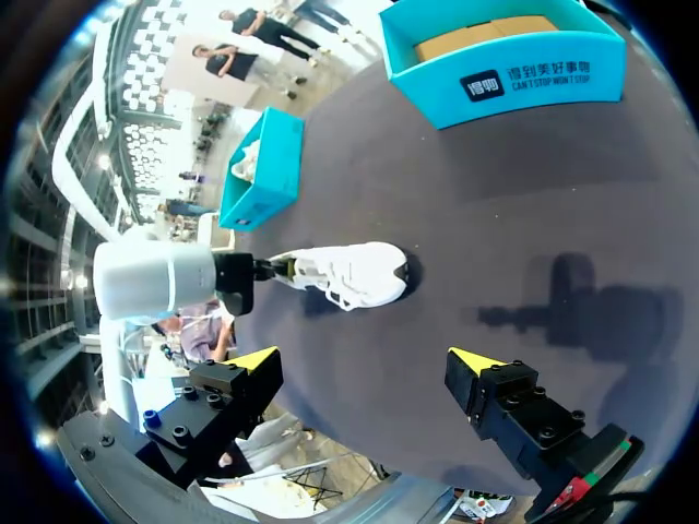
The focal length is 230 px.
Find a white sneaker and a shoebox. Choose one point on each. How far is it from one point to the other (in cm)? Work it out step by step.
White sneaker: pixel (360, 275), depth ≈ 34.1 cm
Shoebox: pixel (248, 204), depth ≈ 58.8 cm
Gap across the image ≈ 38.4 cm
Depth gap = 58.8 - 34.1 = 24.7 cm
Distance = √(gap across the image² + depth gap²) = √(38.4² + 24.7²) = 45.7 cm
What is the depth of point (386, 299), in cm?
34.5
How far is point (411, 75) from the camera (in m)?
0.212
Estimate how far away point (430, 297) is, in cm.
33.5
